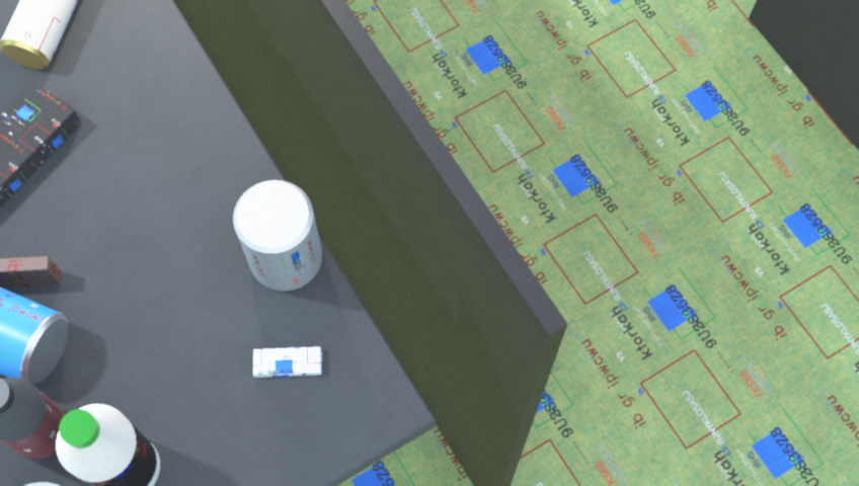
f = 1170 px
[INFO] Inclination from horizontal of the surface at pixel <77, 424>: 0 degrees
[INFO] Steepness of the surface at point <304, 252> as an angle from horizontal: 90 degrees
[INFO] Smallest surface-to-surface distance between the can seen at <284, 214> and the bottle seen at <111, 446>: 19 centimeters
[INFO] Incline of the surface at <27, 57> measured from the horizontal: 90 degrees
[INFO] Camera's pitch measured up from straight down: 22 degrees
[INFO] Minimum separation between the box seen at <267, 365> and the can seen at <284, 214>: 6 centimeters
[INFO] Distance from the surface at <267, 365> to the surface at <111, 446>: 19 centimeters
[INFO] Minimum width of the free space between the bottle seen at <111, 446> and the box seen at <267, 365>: 11 centimeters
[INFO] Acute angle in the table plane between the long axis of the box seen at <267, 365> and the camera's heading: 87 degrees
